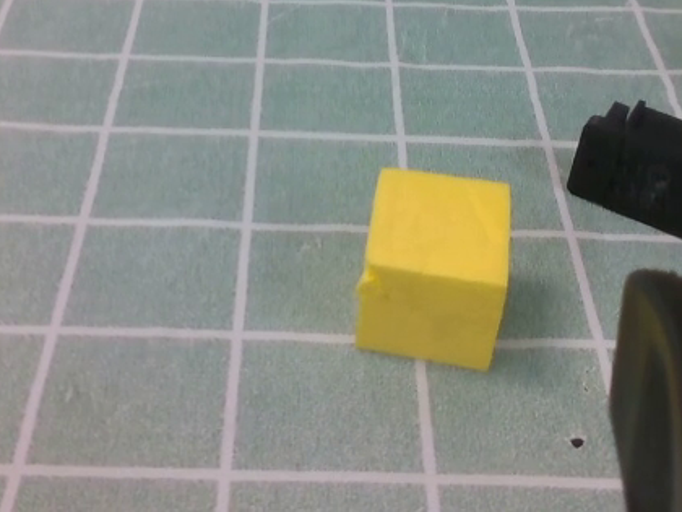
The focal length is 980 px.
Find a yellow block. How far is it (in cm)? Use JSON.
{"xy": [439, 269], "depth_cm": 23.7}
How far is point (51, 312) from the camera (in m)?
0.266
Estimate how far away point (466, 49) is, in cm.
36.4
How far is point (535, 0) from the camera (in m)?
0.390
